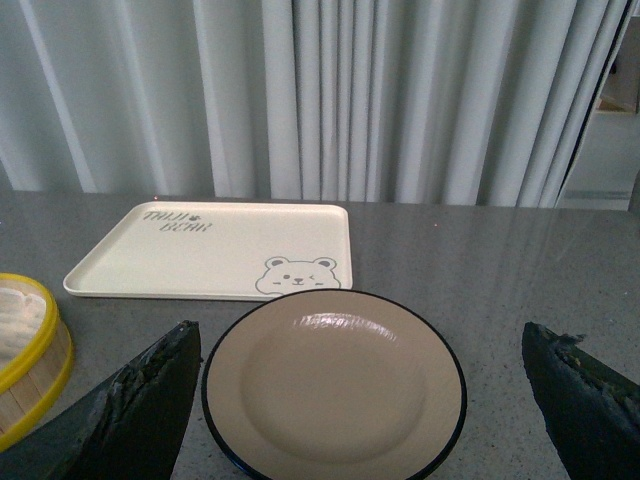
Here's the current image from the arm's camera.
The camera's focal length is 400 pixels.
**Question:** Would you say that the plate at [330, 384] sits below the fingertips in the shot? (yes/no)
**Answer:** Yes.

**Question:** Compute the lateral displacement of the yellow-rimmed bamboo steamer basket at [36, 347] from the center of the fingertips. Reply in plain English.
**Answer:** The arm's lateral step to align the jaws with the yellow-rimmed bamboo steamer basket at [36, 347] is 25.6 cm left.

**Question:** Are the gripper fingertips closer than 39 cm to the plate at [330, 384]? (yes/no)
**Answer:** Yes.

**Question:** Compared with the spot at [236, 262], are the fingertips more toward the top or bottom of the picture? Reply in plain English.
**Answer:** The fingertips are closer to the bottom edge than the spot at [236, 262].

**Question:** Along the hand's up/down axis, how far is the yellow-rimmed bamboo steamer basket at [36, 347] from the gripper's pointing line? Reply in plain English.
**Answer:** To bring the jaws onto the yellow-rimmed bamboo steamer basket at [36, 347] vertically in the wrist view, the gripper should travel 18.0 cm down.

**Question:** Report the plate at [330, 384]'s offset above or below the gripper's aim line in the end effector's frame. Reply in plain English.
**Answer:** For the arm to point straight at the plate at [330, 384], its up/down shift in the gripper's own frame is 22.7 cm down.

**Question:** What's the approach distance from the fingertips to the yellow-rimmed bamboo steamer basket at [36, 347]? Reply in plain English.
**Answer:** The along-axis distance from the fingertips to the yellow-rimmed bamboo steamer basket at [36, 347] works out to 17.6 cm.

